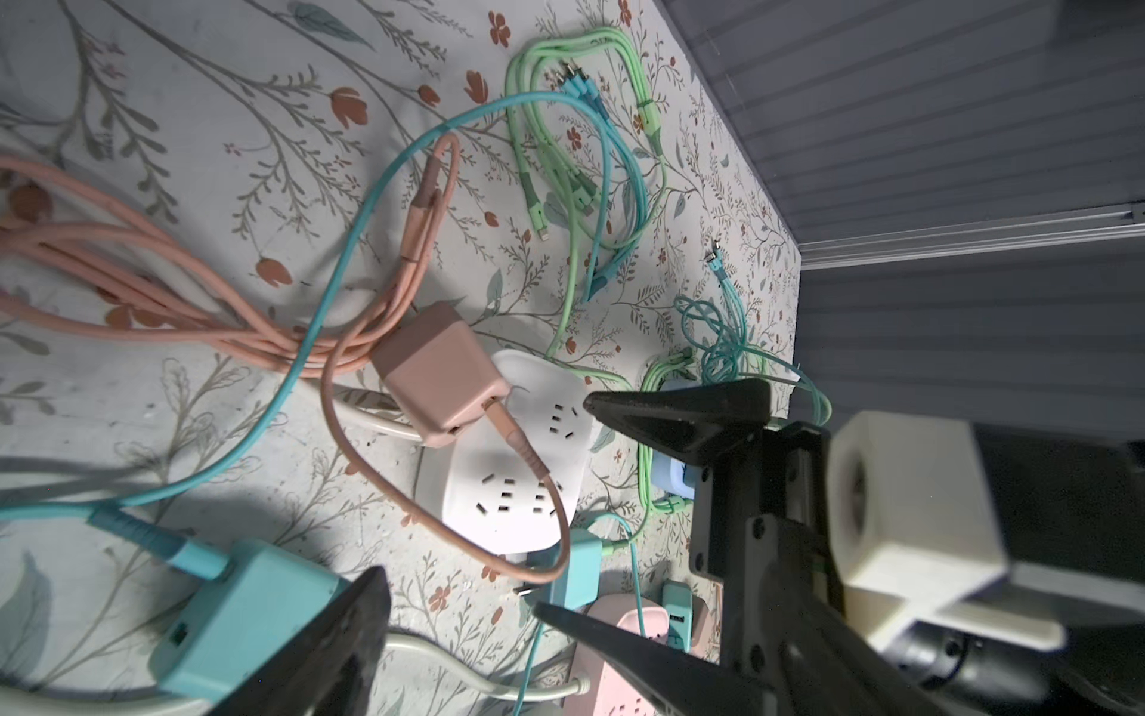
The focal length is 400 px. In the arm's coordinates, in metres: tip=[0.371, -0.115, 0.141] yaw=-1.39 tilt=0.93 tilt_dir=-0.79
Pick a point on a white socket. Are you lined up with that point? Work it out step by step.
White socket: pixel (514, 478)
Spot straight below the gripper: (351, 481)
Gap right in the image ≈ 0.069 m
Gap up in the image ≈ -0.007 m
Image right, in the arm's axes = (cos(yaw), sin(yaw)) = (cos(-1.39), sin(-1.39)) = (0.180, -0.984)
Image up, in the arm's axes = (-sin(yaw), cos(yaw)) = (0.984, 0.180)
Move = gap right * image right + gap up * image up = 0.069 * (0.180, -0.984) + (-0.007) * (0.984, 0.180) = (0.006, -0.069) m
New position = tip + move = (0.371, -0.115) + (0.006, -0.069) = (0.377, -0.184) m
Distance to move = sqrt(0.006^2 + (-0.069)^2) = 0.069 m
Lined up (within 0.02 m)? 0.069 >= 0.02, so no
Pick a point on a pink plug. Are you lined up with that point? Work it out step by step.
Pink plug: pixel (437, 377)
Spot straight below the gripper: (351, 481)
Gap right in the image ≈ 0.017 m
Gap up in the image ≈ 0.044 m
Image right, in the arm's axes = (cos(yaw), sin(yaw)) = (cos(-1.39), sin(-1.39)) = (0.180, -0.984)
Image up, in the arm's axes = (-sin(yaw), cos(yaw)) = (0.984, 0.180)
Move = gap right * image right + gap up * image up = 0.017 * (0.180, -0.984) + 0.044 * (0.984, 0.180) = (0.046, -0.009) m
New position = tip + move = (0.371, -0.115) + (0.046, -0.009) = (0.417, -0.124) m
Distance to move = sqrt(0.046^2 + (-0.009)^2) = 0.047 m
Lined up (within 0.02 m)? 0.047 >= 0.02, so no
